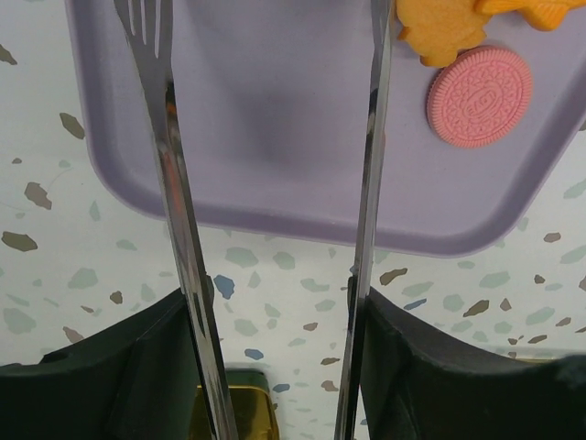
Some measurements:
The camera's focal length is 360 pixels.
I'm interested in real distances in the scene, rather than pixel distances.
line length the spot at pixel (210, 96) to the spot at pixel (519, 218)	17 centimetres
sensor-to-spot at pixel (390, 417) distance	8 centimetres
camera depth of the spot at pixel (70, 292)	23 centimetres
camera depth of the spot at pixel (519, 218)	19 centimetres
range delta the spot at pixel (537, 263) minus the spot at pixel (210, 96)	7 centimetres
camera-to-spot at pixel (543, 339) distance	27 centimetres
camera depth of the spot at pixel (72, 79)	16 centimetres
